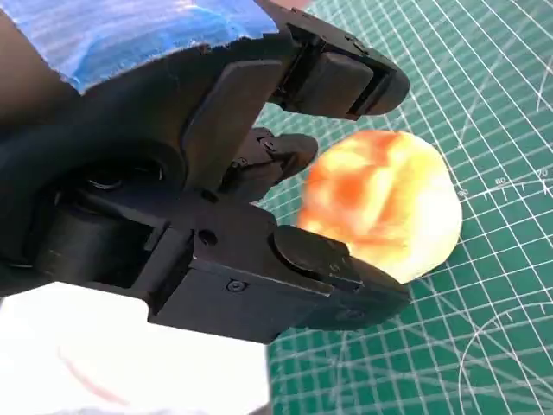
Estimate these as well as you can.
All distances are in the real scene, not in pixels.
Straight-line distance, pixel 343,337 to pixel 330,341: seven millimetres.
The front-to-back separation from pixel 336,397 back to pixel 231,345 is fifty-one millimetres.
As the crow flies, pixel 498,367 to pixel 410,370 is thirty-three millimetres.
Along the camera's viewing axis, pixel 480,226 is one hundred fifty-one millimetres out.
